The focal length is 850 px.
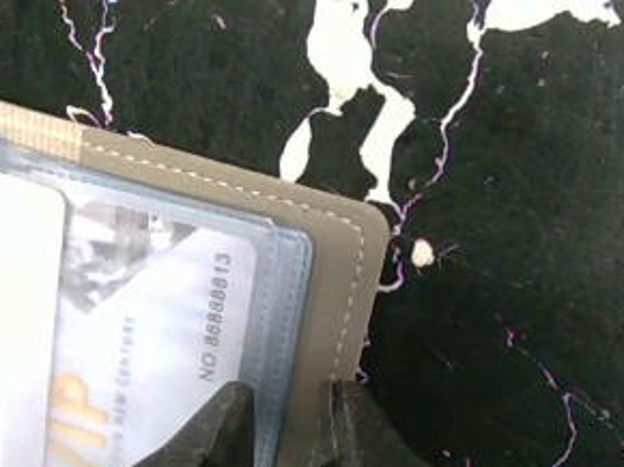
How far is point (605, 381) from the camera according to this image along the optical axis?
13.6cm

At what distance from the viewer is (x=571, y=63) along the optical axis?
127mm

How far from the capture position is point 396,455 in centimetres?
10.2

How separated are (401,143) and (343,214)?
0.62 inches

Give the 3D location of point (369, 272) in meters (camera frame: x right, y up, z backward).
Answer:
(0.010, -0.007, -0.145)

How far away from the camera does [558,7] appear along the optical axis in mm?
126

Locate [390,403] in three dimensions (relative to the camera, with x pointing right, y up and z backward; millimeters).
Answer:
(14, -31, -150)

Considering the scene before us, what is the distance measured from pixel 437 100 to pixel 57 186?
0.073m

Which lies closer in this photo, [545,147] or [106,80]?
[545,147]

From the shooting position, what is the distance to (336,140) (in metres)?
0.142

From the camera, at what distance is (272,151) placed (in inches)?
5.76

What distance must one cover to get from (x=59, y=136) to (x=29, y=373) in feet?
0.162

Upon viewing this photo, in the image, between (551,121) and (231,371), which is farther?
(231,371)

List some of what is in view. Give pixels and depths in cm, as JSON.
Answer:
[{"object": "VIP card", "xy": [168, 345], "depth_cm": 15.8}]

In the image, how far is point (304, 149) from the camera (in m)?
0.144

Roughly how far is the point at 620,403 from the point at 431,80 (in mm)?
61

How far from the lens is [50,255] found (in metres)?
0.164
